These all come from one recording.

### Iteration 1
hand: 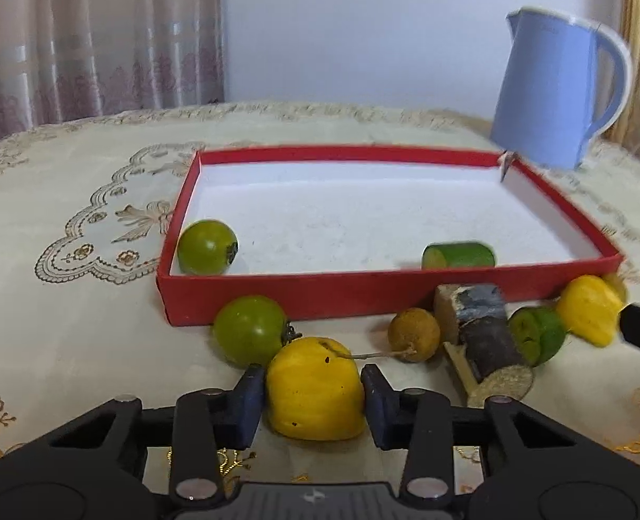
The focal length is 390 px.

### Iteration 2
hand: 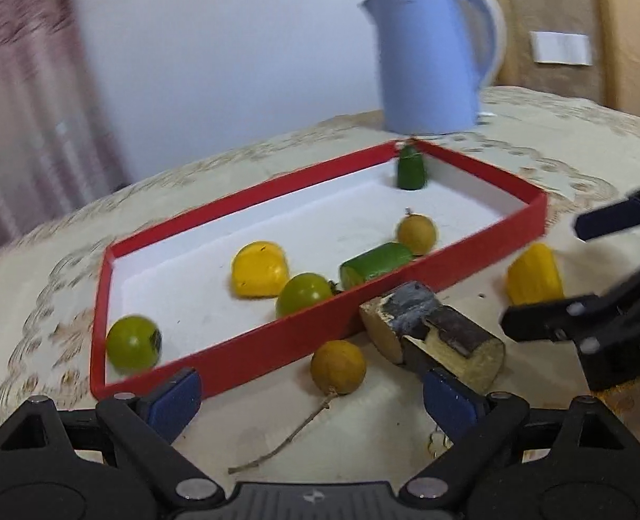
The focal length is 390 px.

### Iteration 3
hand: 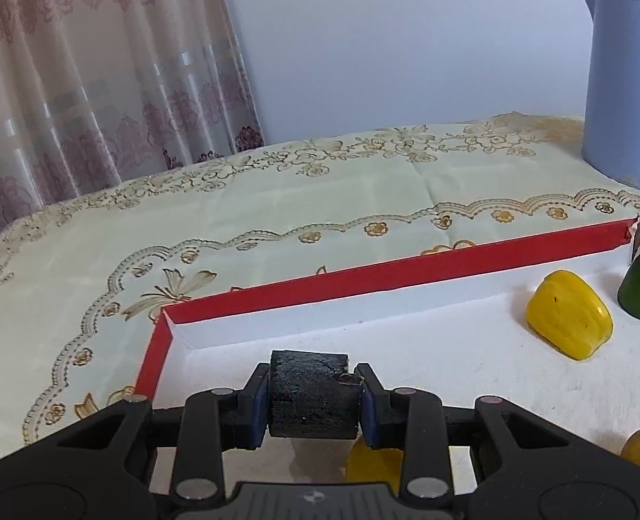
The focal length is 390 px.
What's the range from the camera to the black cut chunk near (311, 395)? 12.4 cm.
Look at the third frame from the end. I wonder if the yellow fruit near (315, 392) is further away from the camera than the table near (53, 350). No.
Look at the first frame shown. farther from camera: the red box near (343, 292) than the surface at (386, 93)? No.
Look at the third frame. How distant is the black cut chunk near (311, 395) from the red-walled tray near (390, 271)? 10.5 cm.
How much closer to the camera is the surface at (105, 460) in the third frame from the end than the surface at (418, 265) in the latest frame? 15.1 cm.
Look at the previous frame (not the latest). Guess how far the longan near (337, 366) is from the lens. 17.2 cm.
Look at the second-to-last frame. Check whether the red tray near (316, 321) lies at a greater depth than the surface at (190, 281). No.
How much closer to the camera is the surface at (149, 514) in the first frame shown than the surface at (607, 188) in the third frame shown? 25.9 cm.
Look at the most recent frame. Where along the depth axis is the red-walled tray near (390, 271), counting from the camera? 21.3 cm.
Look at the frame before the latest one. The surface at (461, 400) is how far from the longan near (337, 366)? 7.7 cm.
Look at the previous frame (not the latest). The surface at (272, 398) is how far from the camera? 18.5 cm.
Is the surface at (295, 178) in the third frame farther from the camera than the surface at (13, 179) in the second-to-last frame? No.
